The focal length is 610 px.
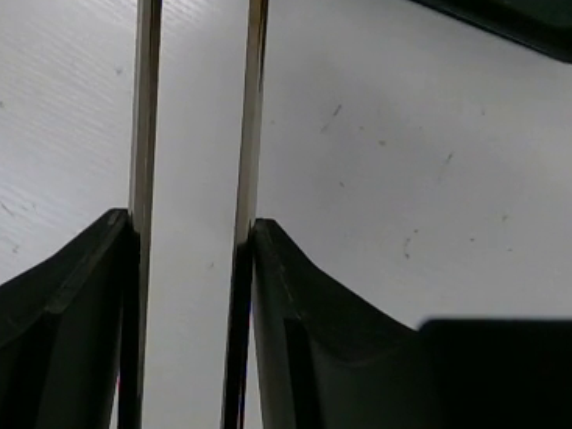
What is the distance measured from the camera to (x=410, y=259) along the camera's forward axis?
34.4cm

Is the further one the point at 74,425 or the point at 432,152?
the point at 432,152

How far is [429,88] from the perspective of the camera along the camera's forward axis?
312 millimetres

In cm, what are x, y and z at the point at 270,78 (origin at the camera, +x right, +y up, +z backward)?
(-0.8, 6.8, -30.5)

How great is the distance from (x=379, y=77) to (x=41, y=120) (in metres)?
0.17

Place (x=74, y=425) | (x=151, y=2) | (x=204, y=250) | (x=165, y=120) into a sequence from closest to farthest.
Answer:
(x=74, y=425) → (x=151, y=2) → (x=165, y=120) → (x=204, y=250)

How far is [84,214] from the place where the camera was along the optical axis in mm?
322

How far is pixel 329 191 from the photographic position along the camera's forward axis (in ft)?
1.07

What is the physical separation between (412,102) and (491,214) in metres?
0.07

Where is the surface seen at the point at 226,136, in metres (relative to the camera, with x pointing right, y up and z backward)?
(-0.031, 0.040, -0.313)

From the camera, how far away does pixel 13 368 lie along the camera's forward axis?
66mm

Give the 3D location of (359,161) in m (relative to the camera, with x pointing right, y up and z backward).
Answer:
(0.037, 0.028, -0.323)

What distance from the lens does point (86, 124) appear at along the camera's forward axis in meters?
0.30

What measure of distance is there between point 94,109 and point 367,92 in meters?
0.14

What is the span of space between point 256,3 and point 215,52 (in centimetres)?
3.1

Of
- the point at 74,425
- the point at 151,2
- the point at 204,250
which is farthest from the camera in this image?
the point at 204,250

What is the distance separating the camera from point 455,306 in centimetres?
35.5

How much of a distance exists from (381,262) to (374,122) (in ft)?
0.26

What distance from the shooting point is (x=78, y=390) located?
0.317 ft

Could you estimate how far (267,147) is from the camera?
0.32m

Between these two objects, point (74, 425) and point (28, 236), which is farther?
point (28, 236)

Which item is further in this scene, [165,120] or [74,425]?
[165,120]

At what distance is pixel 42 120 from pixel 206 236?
0.347ft
